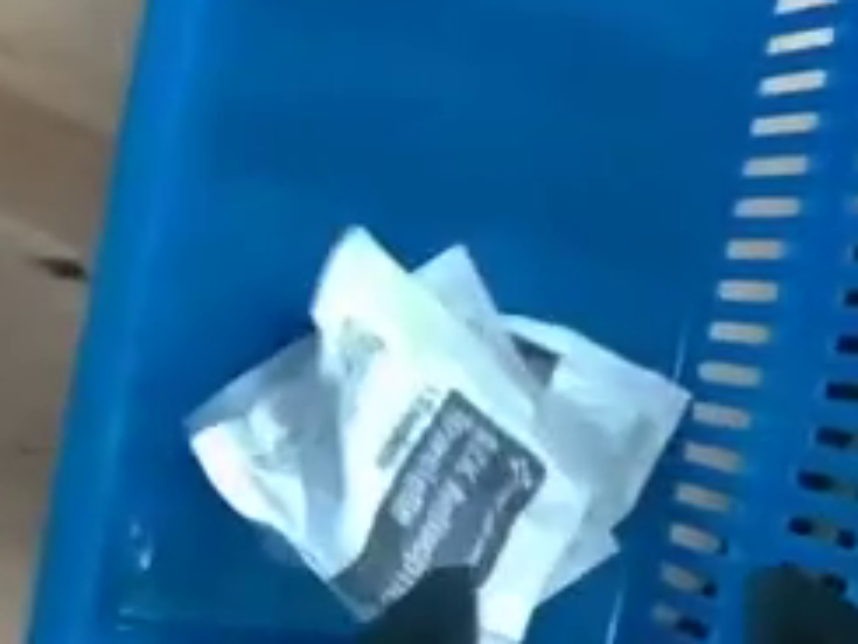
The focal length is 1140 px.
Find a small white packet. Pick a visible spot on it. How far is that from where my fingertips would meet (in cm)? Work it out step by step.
Where the fingertips would meet: at (629, 607), depth ≈ 10.9 cm
Small white packet: at (369, 446), depth ≈ 15.8 cm
Ahead = object depth - fingertip depth = 15.8 - 10.9 = 4.9 cm
Right of the fingertips ≈ -3.1 cm
Down from the fingertips ≈ -1.4 cm
Total distance = sqrt(ahead^2 + right^2 + down^2) = sqrt(4.9^2 + (-3.1)^2 + (-1.4)^2) = 6.0 cm
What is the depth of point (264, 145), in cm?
16.0
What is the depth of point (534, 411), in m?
0.171
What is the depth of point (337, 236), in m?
0.166
